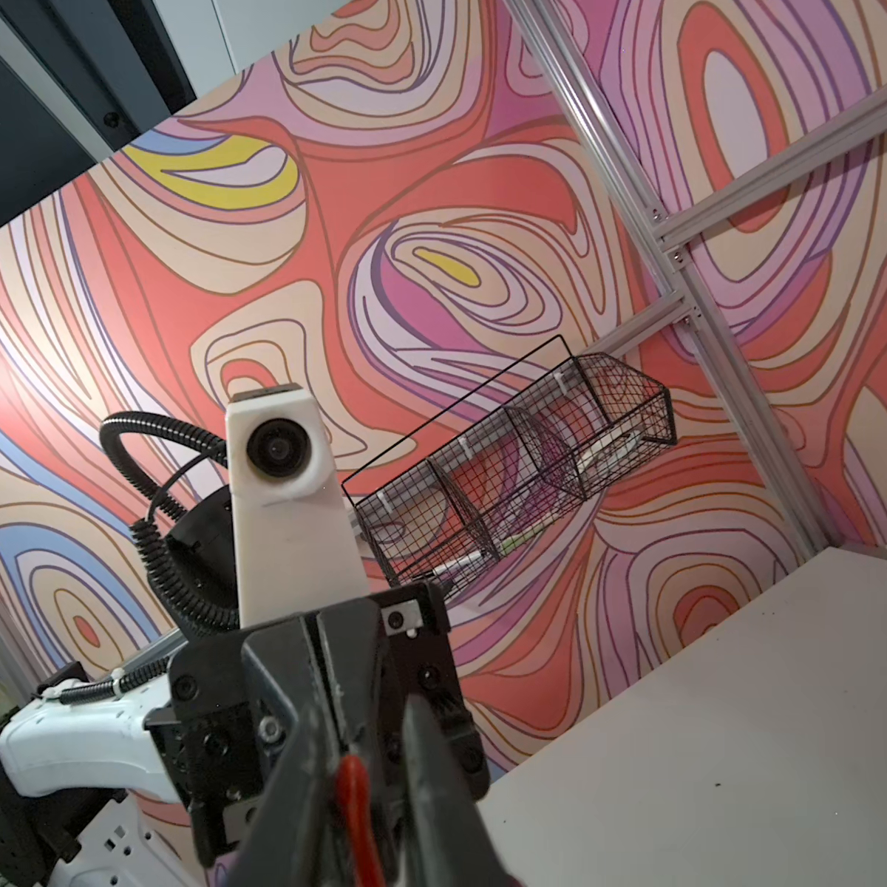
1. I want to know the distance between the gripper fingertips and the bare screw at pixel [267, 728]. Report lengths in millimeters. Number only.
64
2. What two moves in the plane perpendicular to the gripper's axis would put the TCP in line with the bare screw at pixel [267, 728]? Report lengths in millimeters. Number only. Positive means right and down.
-30, 46
